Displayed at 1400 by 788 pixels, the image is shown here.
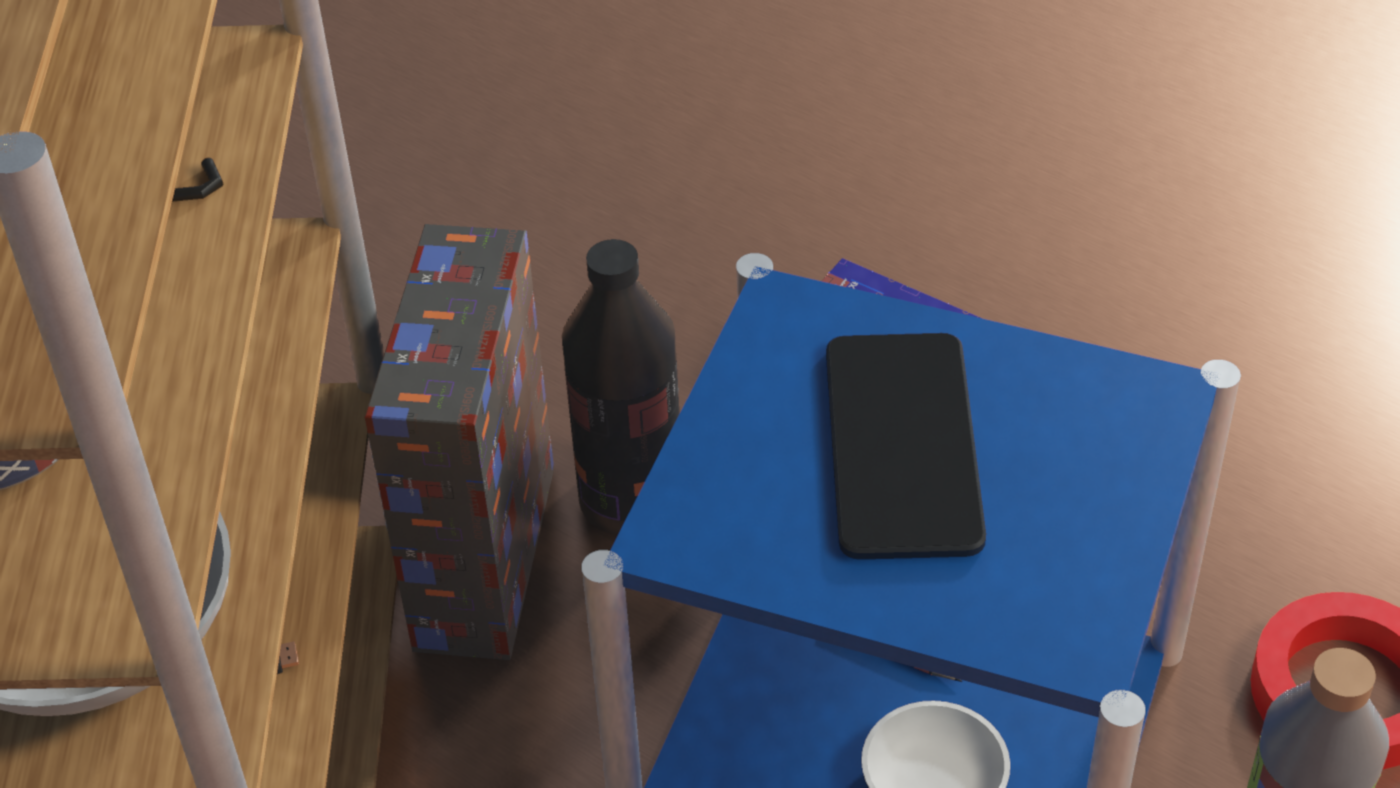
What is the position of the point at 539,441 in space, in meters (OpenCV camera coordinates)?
(-0.100, 0.030, 1.411)

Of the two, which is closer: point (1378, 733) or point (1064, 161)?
point (1378, 733)

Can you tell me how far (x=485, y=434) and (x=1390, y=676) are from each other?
1.820ft

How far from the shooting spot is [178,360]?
98.5cm

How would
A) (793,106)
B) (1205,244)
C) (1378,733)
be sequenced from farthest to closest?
(793,106), (1205,244), (1378,733)

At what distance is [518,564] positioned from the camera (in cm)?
137.0

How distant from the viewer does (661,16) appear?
1.798 m

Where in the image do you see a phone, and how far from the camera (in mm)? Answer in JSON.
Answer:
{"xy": [903, 447], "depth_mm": 1140}

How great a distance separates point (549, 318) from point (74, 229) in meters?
0.730

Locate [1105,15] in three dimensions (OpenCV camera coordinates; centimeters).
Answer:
(31.9, -29.8, 178.2)

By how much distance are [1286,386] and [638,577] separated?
0.589 metres

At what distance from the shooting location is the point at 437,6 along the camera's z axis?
1.816 metres

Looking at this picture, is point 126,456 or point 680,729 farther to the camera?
point 680,729

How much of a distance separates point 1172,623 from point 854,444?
28.6 cm

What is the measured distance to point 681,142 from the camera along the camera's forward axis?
1692 mm

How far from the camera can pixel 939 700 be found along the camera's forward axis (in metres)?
1.322

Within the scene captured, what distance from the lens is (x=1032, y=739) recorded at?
1.302 metres

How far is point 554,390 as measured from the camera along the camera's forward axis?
1.520 meters
